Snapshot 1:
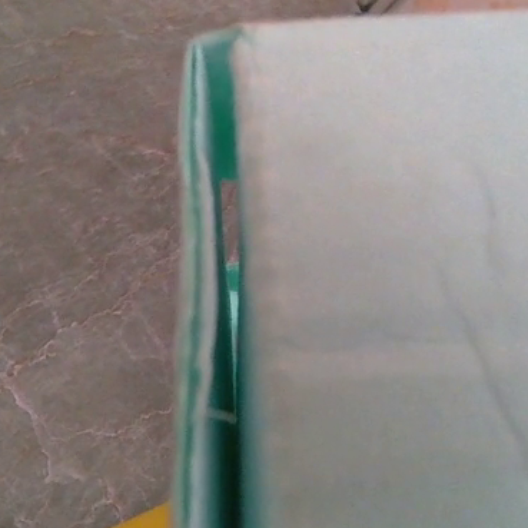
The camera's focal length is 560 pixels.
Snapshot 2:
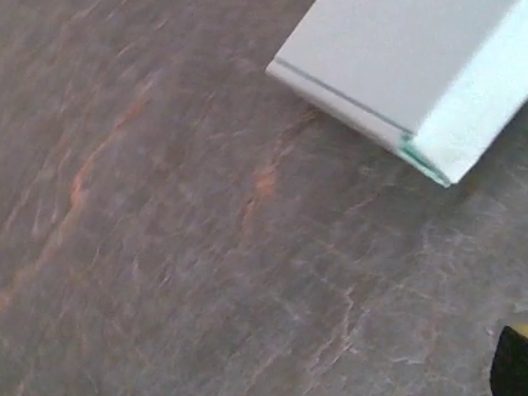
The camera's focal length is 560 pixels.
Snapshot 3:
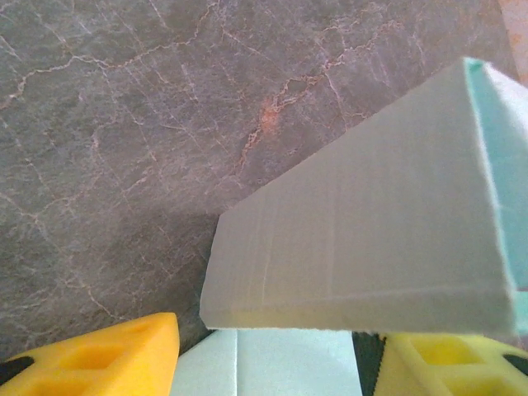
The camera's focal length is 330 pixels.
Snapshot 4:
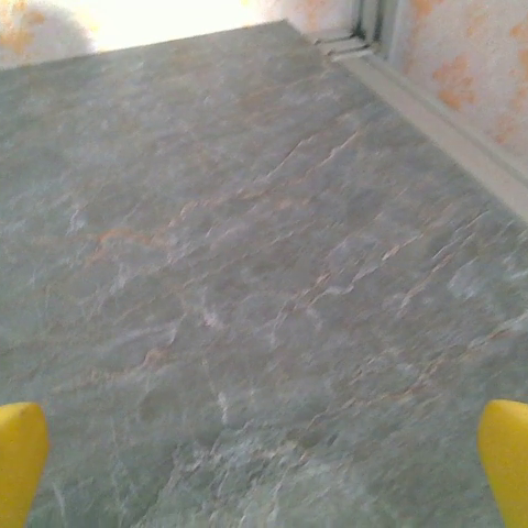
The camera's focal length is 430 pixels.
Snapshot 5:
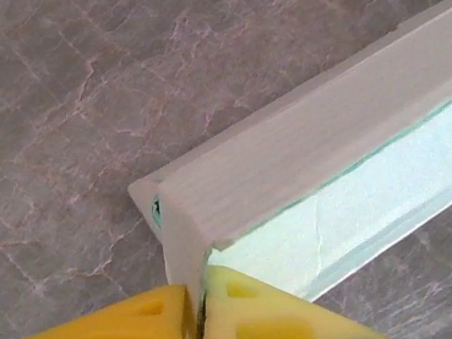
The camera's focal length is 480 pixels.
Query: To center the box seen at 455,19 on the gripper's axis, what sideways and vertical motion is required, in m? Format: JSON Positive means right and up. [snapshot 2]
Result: {"right_m": 0.094, "up_m": 0.023}
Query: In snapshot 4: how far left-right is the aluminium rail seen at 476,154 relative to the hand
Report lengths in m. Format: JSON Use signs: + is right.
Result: {"right_m": 0.150}
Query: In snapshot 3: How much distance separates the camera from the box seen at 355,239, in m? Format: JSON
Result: {"answer_m": 0.062}
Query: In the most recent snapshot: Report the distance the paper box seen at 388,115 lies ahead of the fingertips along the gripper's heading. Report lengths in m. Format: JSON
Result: {"answer_m": 0.022}
